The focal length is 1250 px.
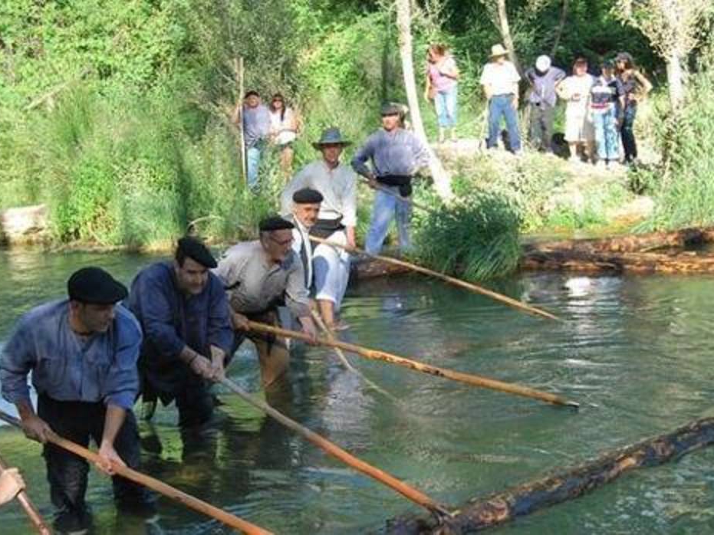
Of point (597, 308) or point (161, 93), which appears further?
point (161, 93)

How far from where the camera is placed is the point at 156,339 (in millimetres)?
6931

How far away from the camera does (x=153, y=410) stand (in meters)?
8.21

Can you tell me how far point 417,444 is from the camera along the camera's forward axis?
25.1ft

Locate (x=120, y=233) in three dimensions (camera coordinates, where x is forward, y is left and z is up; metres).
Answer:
(17.79, 3.36, 0.48)

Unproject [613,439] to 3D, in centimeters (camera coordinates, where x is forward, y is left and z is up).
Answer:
(754, -155, -104)

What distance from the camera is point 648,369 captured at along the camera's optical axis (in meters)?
9.16

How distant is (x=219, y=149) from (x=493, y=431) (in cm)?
1123

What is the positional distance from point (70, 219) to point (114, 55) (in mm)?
8574

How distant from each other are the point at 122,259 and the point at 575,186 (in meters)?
6.45

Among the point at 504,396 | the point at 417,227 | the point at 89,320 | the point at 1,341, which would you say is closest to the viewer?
the point at 89,320

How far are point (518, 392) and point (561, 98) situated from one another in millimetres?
13583

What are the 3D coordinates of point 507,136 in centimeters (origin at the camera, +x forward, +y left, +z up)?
(2048, -246, 215)

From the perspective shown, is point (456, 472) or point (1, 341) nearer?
point (456, 472)

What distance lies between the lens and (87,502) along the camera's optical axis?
6.79m

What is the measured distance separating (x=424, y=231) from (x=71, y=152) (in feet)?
26.1

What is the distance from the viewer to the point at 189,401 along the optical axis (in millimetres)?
7696

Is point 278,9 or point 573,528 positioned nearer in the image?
point 573,528

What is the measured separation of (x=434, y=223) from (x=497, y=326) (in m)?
2.66

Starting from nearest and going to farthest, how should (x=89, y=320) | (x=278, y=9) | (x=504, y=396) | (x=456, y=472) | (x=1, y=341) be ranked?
(x=89, y=320) < (x=456, y=472) < (x=504, y=396) < (x=1, y=341) < (x=278, y=9)

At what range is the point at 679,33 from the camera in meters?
16.3

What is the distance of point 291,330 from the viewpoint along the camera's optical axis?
8.72 meters

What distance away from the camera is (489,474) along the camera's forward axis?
703 centimetres
